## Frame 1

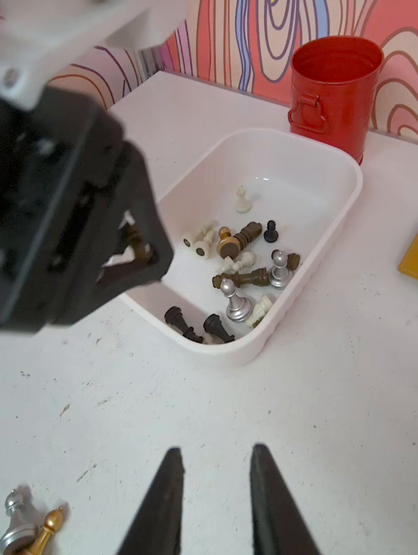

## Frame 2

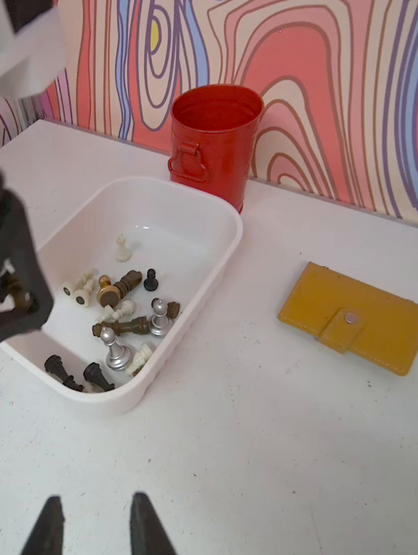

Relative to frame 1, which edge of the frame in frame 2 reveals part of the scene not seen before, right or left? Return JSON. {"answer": "right"}
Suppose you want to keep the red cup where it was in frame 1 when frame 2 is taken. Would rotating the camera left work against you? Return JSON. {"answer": "no"}
